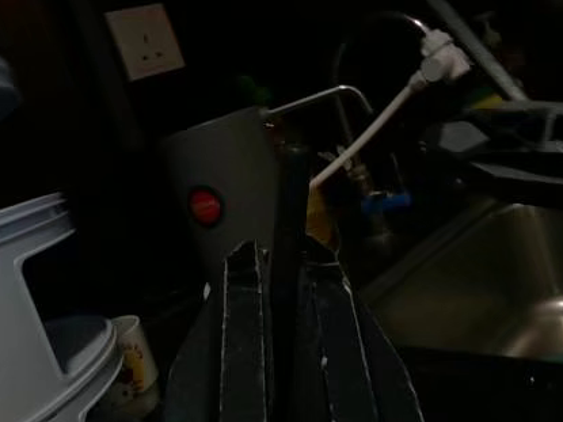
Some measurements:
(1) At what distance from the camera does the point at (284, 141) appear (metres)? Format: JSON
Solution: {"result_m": 0.714}
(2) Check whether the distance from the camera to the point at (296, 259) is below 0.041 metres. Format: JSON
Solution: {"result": false}
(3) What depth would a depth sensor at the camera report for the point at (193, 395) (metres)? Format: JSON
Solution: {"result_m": 0.071}
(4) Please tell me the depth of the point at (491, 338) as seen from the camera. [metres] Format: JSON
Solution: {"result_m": 0.791}
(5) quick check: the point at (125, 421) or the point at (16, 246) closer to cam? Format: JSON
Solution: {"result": "point at (16, 246)"}
